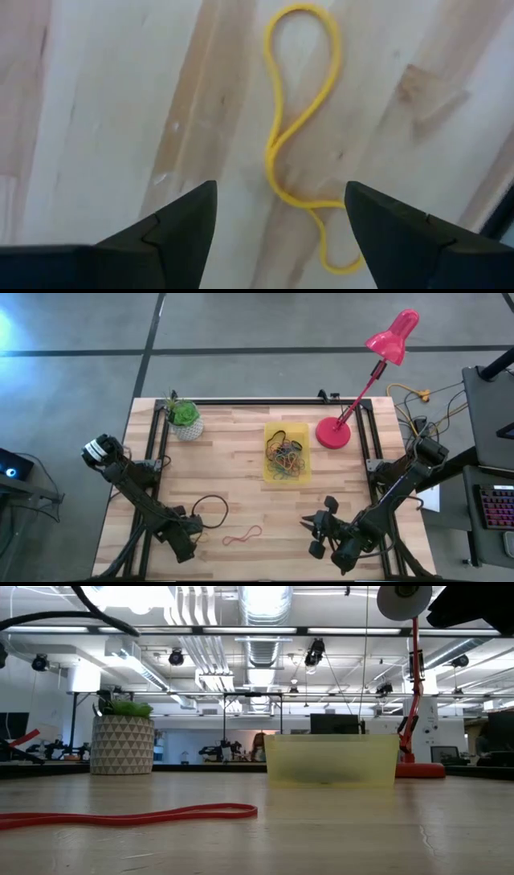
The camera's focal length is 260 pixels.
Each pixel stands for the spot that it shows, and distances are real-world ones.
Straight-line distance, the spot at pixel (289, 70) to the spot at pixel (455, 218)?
5.1 inches
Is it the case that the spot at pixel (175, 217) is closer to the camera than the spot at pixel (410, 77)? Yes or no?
yes
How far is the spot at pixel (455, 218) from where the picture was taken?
5.8 inches
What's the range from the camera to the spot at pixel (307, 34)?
4.0 inches
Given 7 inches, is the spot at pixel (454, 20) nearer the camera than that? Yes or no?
yes
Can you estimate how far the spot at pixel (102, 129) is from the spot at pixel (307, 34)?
3.5 inches
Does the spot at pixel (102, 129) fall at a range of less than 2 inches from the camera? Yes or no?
no
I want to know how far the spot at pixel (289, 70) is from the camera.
4.2 inches
